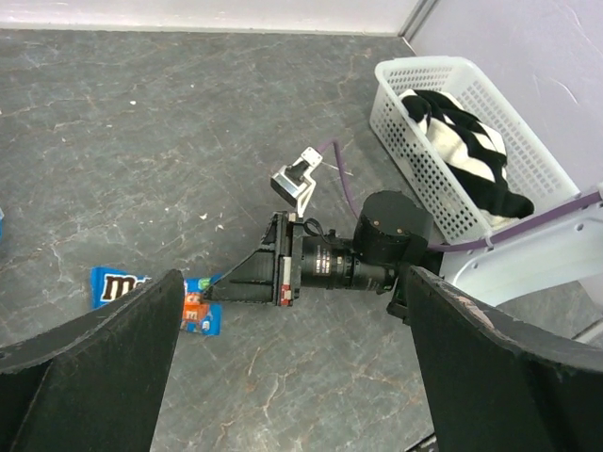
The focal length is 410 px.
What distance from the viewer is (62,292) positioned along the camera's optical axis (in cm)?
41.8

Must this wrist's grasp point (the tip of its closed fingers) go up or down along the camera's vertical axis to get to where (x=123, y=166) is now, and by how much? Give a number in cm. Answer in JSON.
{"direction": "up", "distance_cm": 9.5}

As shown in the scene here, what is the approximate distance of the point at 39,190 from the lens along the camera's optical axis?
1.512 ft

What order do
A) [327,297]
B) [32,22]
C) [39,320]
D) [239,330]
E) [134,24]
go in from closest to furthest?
[39,320], [239,330], [327,297], [32,22], [134,24]

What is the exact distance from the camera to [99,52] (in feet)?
1.94

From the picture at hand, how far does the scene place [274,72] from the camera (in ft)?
2.32

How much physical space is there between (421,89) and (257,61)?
11.57 inches

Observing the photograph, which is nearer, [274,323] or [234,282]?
[234,282]

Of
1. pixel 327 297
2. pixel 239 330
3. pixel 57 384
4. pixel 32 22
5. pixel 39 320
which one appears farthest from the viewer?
pixel 32 22

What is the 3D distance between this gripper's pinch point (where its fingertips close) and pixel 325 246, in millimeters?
280

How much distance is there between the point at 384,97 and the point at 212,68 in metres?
0.28

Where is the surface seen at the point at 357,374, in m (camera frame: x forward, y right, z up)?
(0.489, 0.067, -0.179)

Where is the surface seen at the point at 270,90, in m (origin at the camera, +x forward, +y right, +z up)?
(0.681, -0.052, 0.226)

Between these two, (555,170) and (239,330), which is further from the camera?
(555,170)

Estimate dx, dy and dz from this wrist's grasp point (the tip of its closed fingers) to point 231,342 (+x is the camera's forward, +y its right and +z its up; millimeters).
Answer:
(305, -76, -111)

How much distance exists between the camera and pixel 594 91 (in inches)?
26.80

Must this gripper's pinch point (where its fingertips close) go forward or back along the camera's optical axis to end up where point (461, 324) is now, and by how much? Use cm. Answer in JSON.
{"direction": "back", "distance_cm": 5.0}

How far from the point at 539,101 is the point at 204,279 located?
693mm

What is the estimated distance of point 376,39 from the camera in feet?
2.90

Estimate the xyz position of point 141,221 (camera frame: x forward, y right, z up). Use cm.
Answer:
(48.6, -19.2, 0.5)

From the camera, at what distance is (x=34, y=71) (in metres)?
0.54

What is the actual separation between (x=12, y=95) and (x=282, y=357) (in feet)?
1.53

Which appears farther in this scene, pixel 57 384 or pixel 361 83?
pixel 361 83

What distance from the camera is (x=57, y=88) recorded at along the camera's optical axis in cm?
53.5

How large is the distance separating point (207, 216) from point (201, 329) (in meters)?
0.15

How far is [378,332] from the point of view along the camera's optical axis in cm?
52.7

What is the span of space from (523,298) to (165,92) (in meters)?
0.64
